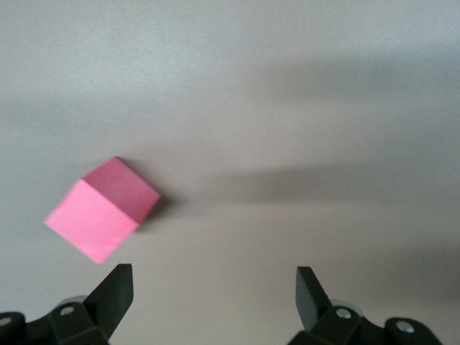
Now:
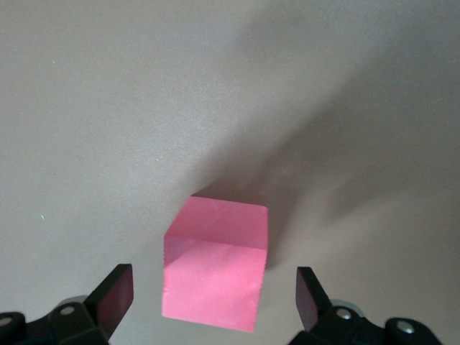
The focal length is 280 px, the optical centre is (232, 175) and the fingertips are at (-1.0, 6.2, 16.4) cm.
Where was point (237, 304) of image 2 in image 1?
[99, 242]
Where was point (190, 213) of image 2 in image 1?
[106, 171]
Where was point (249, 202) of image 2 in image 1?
[150, 185]
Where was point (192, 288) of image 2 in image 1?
[77, 218]
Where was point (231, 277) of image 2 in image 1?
[105, 225]
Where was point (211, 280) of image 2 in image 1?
[93, 220]
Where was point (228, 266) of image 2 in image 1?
[109, 218]
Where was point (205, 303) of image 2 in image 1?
[80, 231]
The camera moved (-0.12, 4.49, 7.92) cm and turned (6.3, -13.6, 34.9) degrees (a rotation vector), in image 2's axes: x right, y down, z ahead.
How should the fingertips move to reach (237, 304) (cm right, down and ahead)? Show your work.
Same point in image 1: (99, 242)
Lens distortion: small
Without the rotation = (99, 242) rotated by (-6.3, 13.6, -34.9) degrees = (234, 313)
Parallax in y = 313 - 304 = 9 px, too small to triangulate
Depth by eye: about 16.4 cm
Right of the camera = (x - centre x) * depth / focal length = (237 - 232) * 16.4 / 280 = 0.3 cm
Down from the camera = (y - centre y) * depth / focal length = (304 - 175) * 16.4 / 280 = 7.6 cm
From the fingertips = (right, down, depth) - fingertips = (0.3, 7.6, 16.4) - (-1.0, 6.2, 16.4) = (1.3, 1.4, 0.0) cm
Would closing now pinch that exact spot? maybe
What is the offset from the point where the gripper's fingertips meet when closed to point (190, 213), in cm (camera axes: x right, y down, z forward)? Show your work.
Same point in image 1: (106, 171)
Lens distortion: small
Without the rotation = (106, 171) rotated by (-6.3, 13.6, -34.9) degrees = (202, 250)
Parallax in y = 250 - 213 = 37 px
Pixels from centre = 250 - 175 = 75 px
Depth = (focal length * move down - pixels from centre * move ahead) / parallax = (280 * 4.49 - 75 * 7.92) / 37 = (1257.2 - 594) / 37 = 663.2 / 37 = 17.9 cm
Right of the camera = (x - centre x) * depth / focal length = (190 - 232) * 17.9 / 280 = -2.7 cm
Down from the camera = (y - centre y) * depth / focal length = (213 - 175) * 17.9 / 280 = 2.4 cm
From the fingertips = (right, down, depth) - fingertips = (-2.7, 2.4, 17.9) - (-1.0, 6.2, 16.4) = (-1.7, -3.8, 1.5) cm
Would closing now pinch that exact spot? no
